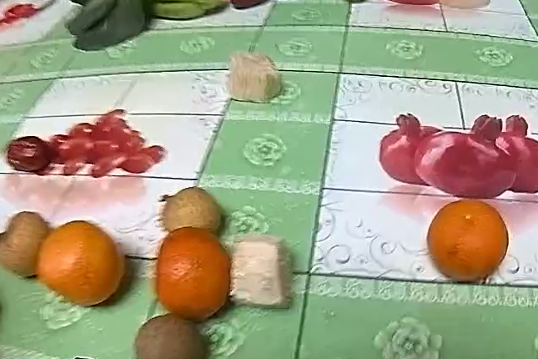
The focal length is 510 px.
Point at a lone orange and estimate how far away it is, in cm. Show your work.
Position in the image: (467, 238)
Edge pixels: (426, 240), (509, 240)
Span in pixels = 509 - 426 = 83 px
True span ≈ 3.1 cm
Distance from the camera = focal length · true span / span in pixels = 510 · 3.1 / 83 = 19.0 cm
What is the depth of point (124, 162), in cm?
24.4
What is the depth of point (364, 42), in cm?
31.5
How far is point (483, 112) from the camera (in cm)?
26.4
